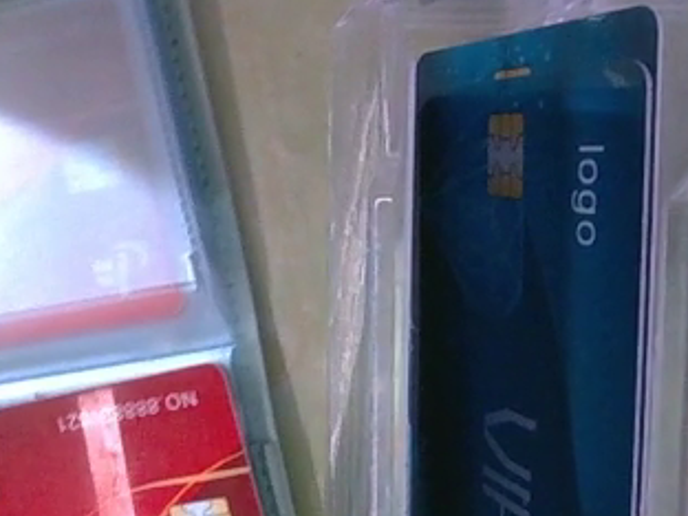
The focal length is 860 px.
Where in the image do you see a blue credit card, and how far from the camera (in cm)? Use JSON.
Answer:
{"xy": [550, 307], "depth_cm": 9.9}

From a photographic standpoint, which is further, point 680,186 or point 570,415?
point 680,186

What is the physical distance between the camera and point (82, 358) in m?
0.153

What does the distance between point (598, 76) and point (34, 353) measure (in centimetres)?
11.0

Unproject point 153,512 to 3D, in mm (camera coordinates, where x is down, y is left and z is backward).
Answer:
(44, 33, -152)

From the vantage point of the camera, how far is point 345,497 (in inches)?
6.03

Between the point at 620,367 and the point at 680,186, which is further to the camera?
the point at 680,186

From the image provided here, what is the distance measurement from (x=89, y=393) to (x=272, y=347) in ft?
0.108

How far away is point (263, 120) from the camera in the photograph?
149 mm

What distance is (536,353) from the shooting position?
101 millimetres

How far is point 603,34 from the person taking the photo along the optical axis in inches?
3.68

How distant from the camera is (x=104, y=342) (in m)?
0.152

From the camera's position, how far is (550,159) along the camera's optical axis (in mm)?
99

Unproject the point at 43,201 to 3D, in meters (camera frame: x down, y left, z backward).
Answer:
(-0.010, 0.052, -0.150)

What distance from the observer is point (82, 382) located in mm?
154

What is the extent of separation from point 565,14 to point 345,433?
8.0 cm

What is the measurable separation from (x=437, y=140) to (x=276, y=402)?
62mm

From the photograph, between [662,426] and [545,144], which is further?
[662,426]
